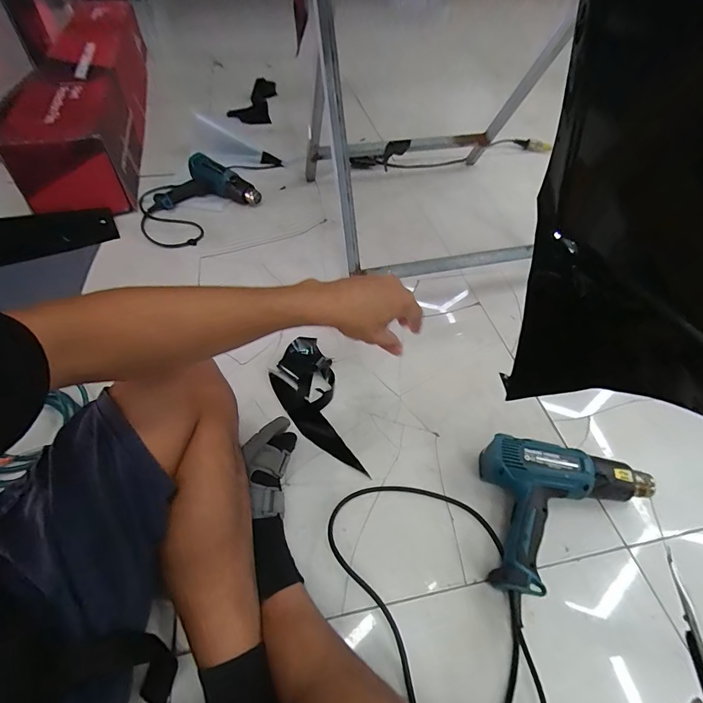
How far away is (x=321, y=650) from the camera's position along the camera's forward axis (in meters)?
0.388

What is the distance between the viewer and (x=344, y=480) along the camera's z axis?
1.964ft

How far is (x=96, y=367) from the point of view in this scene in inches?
12.47

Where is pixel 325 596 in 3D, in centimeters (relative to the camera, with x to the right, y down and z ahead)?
(-3.3, 31.2, 50.4)

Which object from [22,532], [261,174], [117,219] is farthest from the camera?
[261,174]

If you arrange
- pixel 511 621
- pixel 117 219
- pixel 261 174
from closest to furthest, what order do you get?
pixel 511 621
pixel 117 219
pixel 261 174

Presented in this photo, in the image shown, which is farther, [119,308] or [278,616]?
[278,616]

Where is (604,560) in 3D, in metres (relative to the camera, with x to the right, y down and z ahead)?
(0.345, 0.284, 0.538)

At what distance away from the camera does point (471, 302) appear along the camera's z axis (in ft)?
2.838

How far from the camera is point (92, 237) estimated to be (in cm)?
96.4

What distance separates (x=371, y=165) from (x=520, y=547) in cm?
109.2

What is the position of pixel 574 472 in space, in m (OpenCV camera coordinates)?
(0.308, 0.168, 0.546)

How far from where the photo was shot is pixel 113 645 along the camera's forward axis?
1.156 ft

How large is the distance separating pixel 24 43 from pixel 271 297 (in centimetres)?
194.9

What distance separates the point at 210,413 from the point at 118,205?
2.896 feet

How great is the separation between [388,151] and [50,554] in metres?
1.177

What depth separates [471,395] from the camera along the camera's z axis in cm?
70.4

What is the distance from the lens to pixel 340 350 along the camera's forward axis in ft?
2.509

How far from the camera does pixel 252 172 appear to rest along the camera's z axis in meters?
1.210

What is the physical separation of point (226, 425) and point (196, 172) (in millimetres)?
878

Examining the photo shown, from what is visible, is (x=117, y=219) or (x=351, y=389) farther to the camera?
(x=117, y=219)

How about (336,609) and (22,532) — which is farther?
(336,609)

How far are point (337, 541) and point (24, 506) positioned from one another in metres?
0.352
